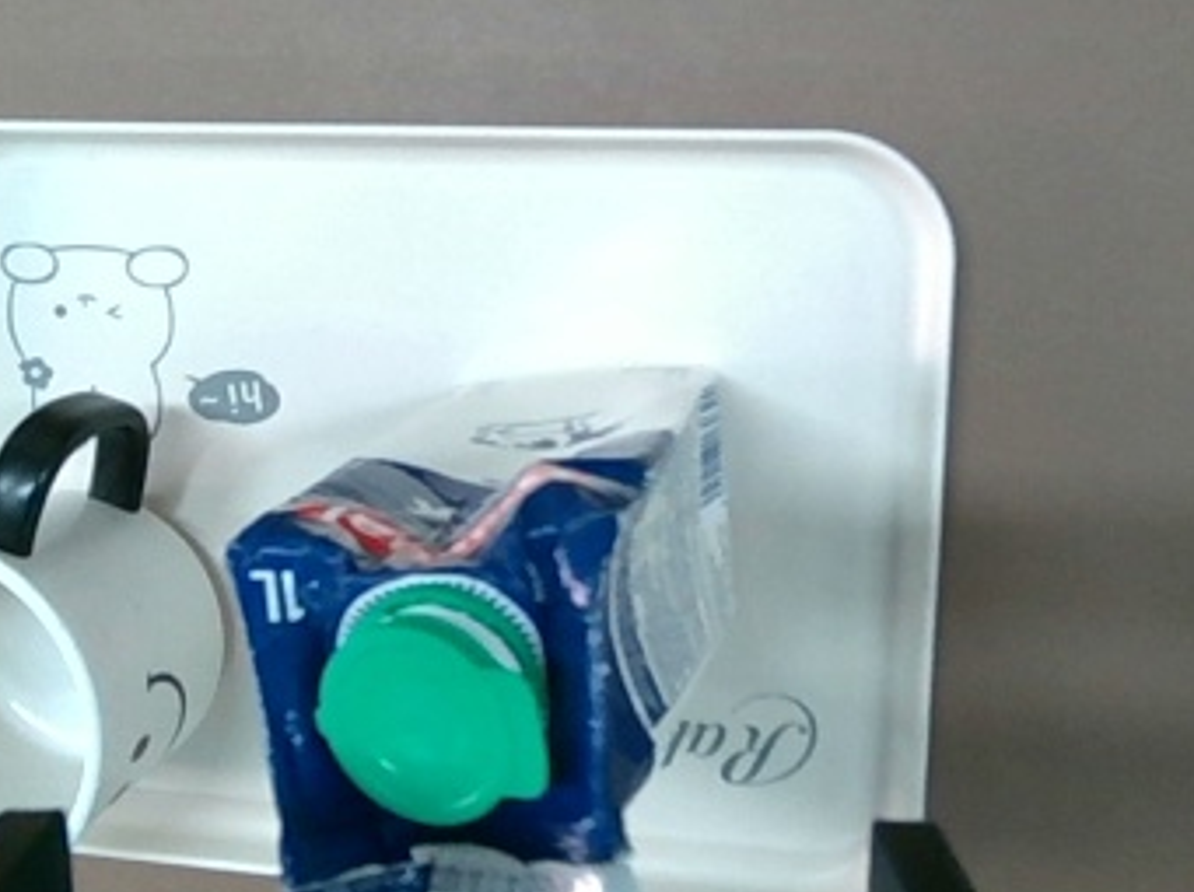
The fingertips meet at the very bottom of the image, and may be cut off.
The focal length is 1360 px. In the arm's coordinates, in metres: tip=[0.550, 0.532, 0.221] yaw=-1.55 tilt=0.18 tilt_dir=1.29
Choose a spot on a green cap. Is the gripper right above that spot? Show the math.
Green cap: pixel (435, 690)
Spot straight below the gripper: (512, 802)
Gap right in the image ≈ -0.011 m
Gap up in the image ≈ 0.014 m
Image right, in the arm's axes = (cos(yaw), sin(yaw)) = (cos(-1.55), sin(-1.55)) = (0.021, -1.000)
Image up, in the arm's axes = (-sin(yaw), cos(yaw)) = (1.000, 0.021)
Move = gap right × image right + gap up × image up = -0.011 × (0.021, -1.000) + 0.014 × (1.000, 0.021) = (0.014, 0.011) m
Goal = tip + move = (0.550, 0.532) + (0.014, 0.011) = (0.564, 0.543) m
Distance to move = √(0.014² + 0.011²) = 0.018 m
Lined up (within 0.02 m)? 0.018 < 0.02, so yes
